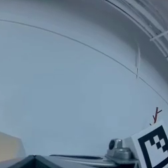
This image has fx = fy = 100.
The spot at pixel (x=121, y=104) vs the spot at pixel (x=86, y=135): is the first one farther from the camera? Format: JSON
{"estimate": true}
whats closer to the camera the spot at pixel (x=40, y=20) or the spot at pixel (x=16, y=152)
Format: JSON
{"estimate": "spot at pixel (x=16, y=152)"}
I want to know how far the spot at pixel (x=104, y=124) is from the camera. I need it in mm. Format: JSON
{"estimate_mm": 1298}
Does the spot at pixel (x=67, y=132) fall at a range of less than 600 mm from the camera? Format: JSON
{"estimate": false}
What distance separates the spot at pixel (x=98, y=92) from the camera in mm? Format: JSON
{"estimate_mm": 1328}
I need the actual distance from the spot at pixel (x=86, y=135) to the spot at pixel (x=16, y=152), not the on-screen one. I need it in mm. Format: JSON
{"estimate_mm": 827}
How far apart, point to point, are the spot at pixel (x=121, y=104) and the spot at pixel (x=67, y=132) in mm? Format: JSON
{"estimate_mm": 833}
